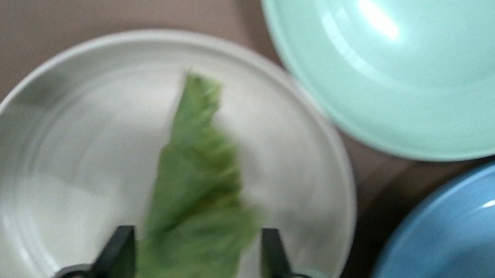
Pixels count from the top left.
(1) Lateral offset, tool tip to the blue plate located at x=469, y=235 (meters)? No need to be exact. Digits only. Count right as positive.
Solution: 0.15
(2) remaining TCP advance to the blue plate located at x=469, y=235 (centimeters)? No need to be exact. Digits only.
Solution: 6
